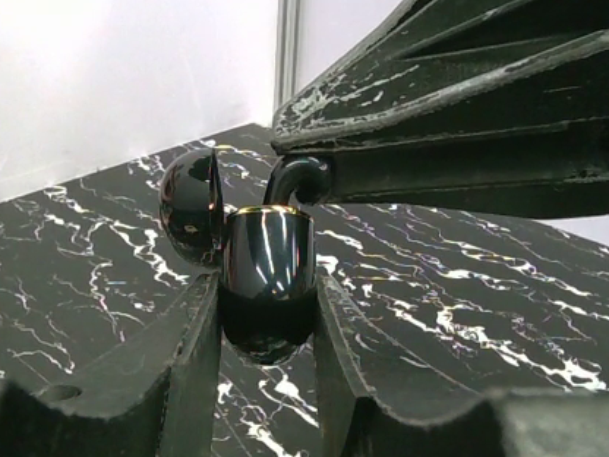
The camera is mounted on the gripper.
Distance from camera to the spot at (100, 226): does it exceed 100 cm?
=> No.
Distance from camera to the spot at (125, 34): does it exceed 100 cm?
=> No.
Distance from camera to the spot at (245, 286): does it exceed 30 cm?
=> No.
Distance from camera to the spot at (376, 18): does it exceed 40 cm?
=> Yes.
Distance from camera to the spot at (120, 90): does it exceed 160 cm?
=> No.
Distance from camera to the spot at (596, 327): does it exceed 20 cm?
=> Yes.
